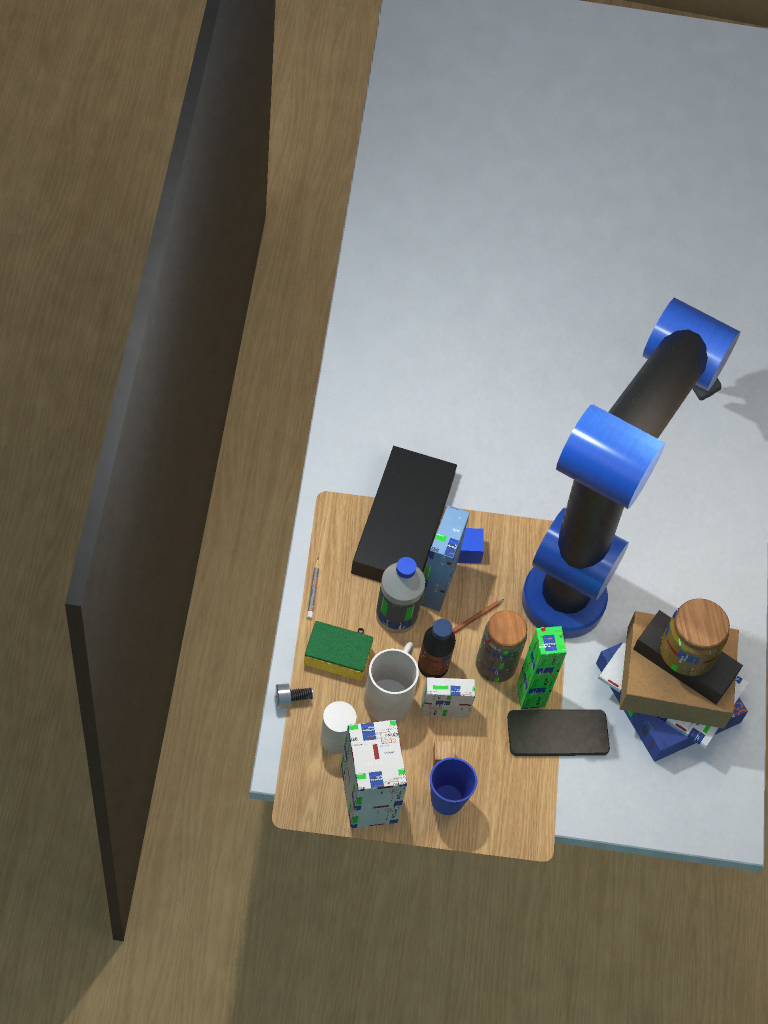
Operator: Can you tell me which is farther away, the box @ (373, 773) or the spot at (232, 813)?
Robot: spot at (232, 813)
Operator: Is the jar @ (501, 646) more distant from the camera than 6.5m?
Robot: no
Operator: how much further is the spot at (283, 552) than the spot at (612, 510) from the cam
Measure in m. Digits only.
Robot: 1.32
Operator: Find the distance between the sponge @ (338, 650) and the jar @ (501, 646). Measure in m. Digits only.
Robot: 0.26
